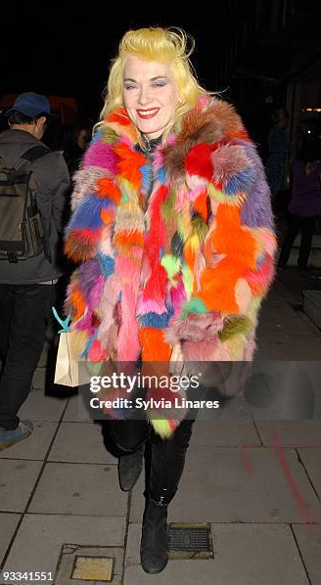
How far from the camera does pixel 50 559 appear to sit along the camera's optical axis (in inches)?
91.0

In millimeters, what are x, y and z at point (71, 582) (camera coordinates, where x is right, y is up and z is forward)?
(-362, -1188, 2201)

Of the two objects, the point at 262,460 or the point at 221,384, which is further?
the point at 262,460

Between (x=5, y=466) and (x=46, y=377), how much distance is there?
1.29 metres

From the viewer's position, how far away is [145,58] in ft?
7.20

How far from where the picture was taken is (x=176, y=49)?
7.33 feet

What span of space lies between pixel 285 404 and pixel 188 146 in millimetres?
2326

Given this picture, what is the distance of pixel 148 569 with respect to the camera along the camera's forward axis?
227cm

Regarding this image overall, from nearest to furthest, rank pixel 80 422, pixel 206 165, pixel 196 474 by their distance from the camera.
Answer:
pixel 206 165
pixel 196 474
pixel 80 422

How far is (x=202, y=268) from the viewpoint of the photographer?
2090 mm

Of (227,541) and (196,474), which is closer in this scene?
(227,541)

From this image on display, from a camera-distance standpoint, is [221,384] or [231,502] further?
[231,502]

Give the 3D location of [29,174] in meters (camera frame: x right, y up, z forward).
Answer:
(-0.71, 0.64, 2.91)

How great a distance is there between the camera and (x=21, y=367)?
3135 millimetres

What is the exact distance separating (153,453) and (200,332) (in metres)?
0.67

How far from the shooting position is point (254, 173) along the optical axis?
81.7 inches

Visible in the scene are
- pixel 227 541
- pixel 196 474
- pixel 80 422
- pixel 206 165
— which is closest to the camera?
pixel 206 165

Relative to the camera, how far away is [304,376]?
443 centimetres

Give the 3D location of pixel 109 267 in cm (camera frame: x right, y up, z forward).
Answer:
(-21, 10, 221)

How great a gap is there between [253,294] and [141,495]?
52.7 inches

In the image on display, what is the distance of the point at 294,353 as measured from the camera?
488cm

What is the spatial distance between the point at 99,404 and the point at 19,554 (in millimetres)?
716

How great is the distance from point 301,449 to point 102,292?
70.1 inches
